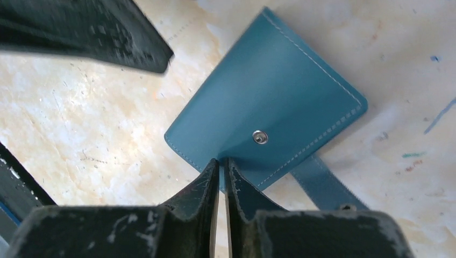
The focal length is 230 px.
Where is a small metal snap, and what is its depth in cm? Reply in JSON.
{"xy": [260, 136], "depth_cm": 13.4}
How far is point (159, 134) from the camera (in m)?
0.18
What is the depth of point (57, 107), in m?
0.20
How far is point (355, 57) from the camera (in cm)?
12.4
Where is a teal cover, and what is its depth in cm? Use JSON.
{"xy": [272, 91], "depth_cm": 12.2}
